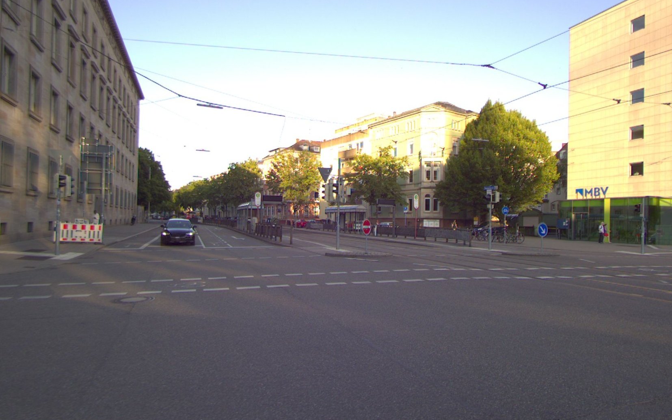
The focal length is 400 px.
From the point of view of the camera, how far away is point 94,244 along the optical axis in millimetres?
18999

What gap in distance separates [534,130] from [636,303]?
4320 centimetres

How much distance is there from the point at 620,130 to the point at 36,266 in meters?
47.0

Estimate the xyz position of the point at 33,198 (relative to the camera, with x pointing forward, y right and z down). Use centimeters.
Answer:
(2180, -1694, -63)

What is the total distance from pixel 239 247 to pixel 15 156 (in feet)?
40.0

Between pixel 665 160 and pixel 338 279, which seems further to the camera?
pixel 665 160

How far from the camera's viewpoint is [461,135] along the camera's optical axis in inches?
1908

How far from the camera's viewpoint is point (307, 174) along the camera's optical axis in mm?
73145

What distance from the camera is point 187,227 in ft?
72.6

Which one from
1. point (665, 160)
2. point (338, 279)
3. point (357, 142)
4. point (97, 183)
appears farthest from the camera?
point (357, 142)

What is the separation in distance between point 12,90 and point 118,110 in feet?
102

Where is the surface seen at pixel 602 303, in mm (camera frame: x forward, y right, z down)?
(7330, 4756, 1604)

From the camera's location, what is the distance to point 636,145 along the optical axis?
38490mm

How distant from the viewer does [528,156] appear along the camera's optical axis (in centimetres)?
4436

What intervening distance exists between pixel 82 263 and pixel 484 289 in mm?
12039

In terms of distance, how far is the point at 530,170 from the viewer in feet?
147

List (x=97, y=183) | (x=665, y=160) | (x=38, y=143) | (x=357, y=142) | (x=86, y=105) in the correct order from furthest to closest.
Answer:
1. (x=357, y=142)
2. (x=665, y=160)
3. (x=86, y=105)
4. (x=97, y=183)
5. (x=38, y=143)

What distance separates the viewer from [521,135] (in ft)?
149

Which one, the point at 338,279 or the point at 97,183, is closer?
the point at 338,279

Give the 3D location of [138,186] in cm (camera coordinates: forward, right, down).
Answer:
(7266, -3658, -408)

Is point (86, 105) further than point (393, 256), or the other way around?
point (86, 105)

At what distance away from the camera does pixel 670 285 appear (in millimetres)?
9787

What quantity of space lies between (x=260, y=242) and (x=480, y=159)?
1205 inches
